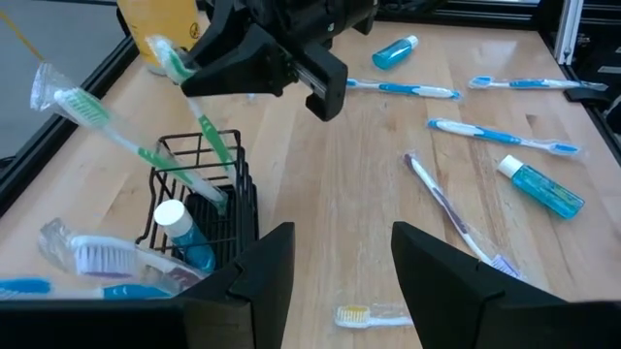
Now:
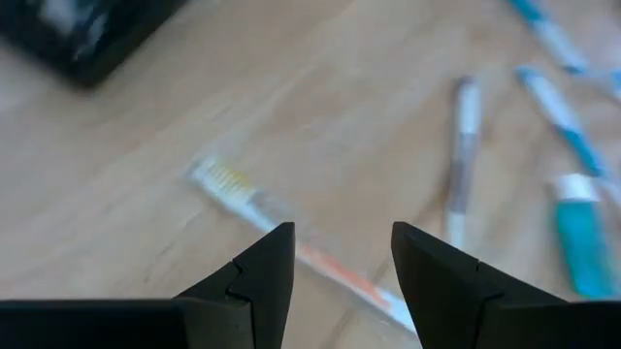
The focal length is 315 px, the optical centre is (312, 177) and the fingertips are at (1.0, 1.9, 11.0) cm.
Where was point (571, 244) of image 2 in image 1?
[537, 194]
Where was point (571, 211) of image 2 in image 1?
[520, 178]
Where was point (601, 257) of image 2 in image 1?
[556, 190]
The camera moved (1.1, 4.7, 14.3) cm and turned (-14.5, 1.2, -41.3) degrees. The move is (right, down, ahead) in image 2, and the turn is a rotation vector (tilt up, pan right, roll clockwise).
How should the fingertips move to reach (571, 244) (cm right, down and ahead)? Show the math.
Same point in image 1: (537, 194)
Lens distortion: small
With the camera's turn undone = (537, 194) rotated by (14.5, -1.2, 41.3) degrees = (482, 257)
Parallax in x = 482 - 571 = -89 px
Pixels from centre = 482 - 312 = 170 px
Depth = (focal length · move right - pixels from centre · move ahead) / parallax = (315 · 1.1 - 170 · 14.3) / (-89) = (346.5 - 2431) / (-89) = -2084.5 / (-89) = 23.4 cm
Right of the camera ≈ 19.4 cm
Down from the camera ≈ 5.1 cm
From the fingertips = (right, down, depth) - fingertips = (19.4, 5.1, 23.4) - (1.0, 1.9, 11.0) = (18.4, 3.2, 12.4) cm
Would closing now pinch that exact spot? no
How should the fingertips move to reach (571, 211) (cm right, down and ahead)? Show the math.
Same point in image 1: (520, 178)
Lens distortion: small
With the camera's turn undone = (520, 178) rotated by (14.5, -1.2, 41.3) degrees = (482, 236)
Parallax in x = 482 - 571 = -89 px
Pixels from centre = 482 - 312 = 170 px
Depth = (focal length · move right - pixels from centre · move ahead) / parallax = (315 · 1.1 - 170 · 14.3) / (-89) = (346.5 - 2431) / (-89) = -2084.5 / (-89) = 23.4 cm
Right of the camera ≈ 19.4 cm
Down from the camera ≈ 2.6 cm
From the fingertips = (right, down, depth) - fingertips = (19.4, 2.6, 23.4) - (1.0, 1.9, 11.0) = (18.4, 0.7, 12.4) cm
Would closing now pinch that exact spot? no
